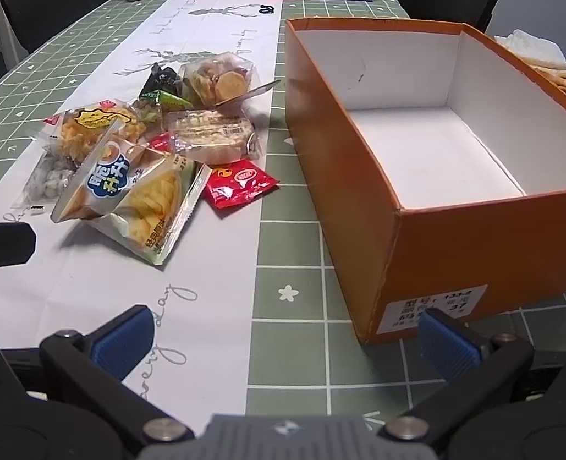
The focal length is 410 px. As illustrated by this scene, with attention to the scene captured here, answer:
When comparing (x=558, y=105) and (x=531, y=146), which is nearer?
(x=558, y=105)

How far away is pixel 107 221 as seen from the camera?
0.309m

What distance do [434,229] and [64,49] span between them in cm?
78.6

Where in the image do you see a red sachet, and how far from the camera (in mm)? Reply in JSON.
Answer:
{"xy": [238, 182], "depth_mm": 359}

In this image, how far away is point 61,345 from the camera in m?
0.078

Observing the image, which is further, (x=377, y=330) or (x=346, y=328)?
(x=346, y=328)

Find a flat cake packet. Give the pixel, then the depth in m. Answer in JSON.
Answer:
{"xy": [212, 135], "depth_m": 0.377}

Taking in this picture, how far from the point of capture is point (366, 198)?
0.700ft

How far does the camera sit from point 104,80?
0.548 metres

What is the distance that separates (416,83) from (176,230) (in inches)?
12.70

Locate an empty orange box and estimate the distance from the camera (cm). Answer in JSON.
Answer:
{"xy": [507, 237], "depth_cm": 20.1}

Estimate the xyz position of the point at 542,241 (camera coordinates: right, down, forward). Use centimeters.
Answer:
(15.5, 0.9, 21.3)

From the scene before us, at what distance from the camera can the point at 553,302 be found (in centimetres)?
27.0

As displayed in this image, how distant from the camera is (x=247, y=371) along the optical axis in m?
0.246

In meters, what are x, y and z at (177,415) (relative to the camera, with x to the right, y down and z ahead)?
(-0.063, 0.111, 0.223)

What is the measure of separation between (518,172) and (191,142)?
0.315m

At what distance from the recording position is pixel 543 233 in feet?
0.678

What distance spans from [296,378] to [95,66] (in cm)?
59.0

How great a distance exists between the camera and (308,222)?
0.334m

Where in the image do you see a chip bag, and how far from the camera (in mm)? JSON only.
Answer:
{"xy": [128, 199], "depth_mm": 309}
